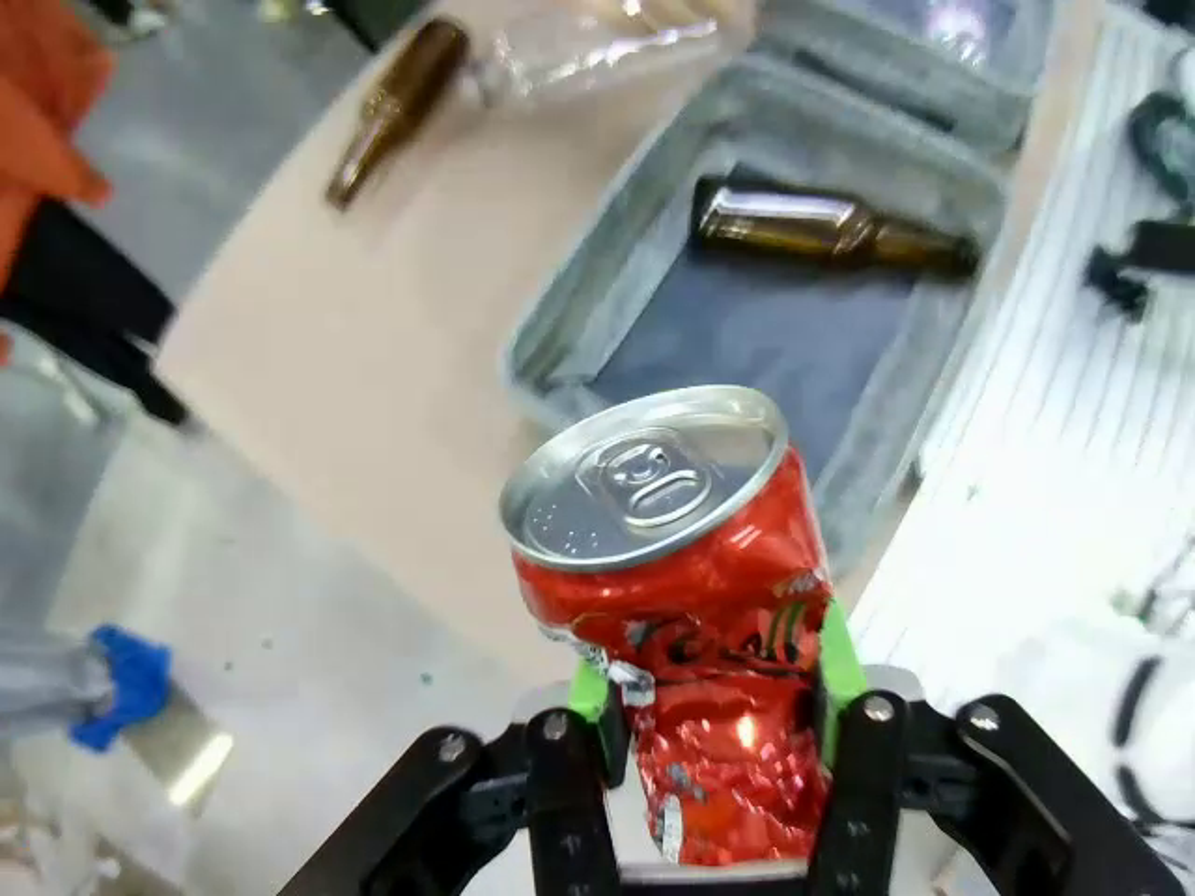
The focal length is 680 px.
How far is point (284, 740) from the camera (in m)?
1.350
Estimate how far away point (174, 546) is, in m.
1.510
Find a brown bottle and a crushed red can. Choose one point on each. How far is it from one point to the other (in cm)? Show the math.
Brown bottle: at (417, 79), depth ≈ 49.4 cm
Crushed red can: at (661, 523), depth ≈ 10.9 cm
Gap across the image ≈ 36.6 cm
Depth gap = 49.4 - 10.9 = 38.5 cm
Straight-line distance = sqrt(gap across the image^2 + depth gap^2) = sqrt(36.6^2 + 38.5^2) = 53.1 cm
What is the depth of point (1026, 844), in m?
0.071
